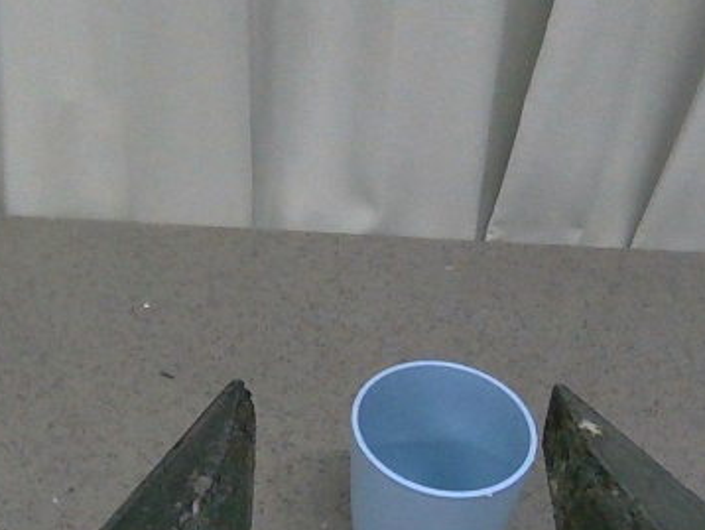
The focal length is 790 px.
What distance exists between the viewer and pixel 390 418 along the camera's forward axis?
1.228 ft

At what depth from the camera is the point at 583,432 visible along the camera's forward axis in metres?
0.089

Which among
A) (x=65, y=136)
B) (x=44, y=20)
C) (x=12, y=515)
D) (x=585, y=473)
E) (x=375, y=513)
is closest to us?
(x=585, y=473)

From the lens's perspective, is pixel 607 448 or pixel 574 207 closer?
pixel 607 448

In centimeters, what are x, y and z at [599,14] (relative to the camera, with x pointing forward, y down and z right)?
(56.1, -17.7, 17.4)

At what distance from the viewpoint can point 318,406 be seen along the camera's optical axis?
48.9 centimetres

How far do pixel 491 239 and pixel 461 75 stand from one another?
150mm

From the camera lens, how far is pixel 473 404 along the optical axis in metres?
0.376

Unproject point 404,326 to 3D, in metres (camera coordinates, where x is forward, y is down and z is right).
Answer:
(0.566, 0.044, 0.037)

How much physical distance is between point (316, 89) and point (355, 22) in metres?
0.060

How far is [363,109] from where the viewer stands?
0.611 m

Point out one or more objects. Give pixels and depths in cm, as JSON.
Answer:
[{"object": "blue cup", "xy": [438, 509], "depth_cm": 31.1}]

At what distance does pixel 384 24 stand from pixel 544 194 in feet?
0.625

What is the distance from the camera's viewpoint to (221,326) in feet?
1.802

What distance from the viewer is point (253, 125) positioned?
2.049 ft

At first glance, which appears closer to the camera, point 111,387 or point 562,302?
point 111,387

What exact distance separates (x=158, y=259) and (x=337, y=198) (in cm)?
15.5

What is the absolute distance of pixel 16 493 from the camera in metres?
0.413
